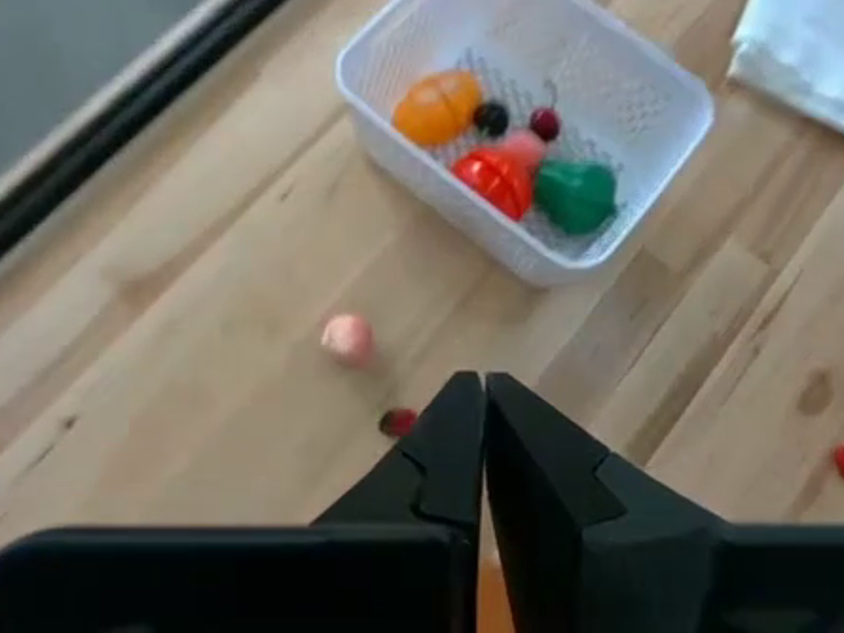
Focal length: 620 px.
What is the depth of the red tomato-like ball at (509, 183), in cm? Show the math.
True span ≈ 4.9 cm
Edges: (470, 154), (532, 201)
Span in pixels = √((532 - 470)² + (201 - 154)²) = 78 px
Distance from the camera = focal length · true span / span in pixels = 620 · 4.9 / 78 = 38.9 cm
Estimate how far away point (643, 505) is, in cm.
6.2
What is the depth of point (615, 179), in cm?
43.6
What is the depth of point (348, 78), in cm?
35.9
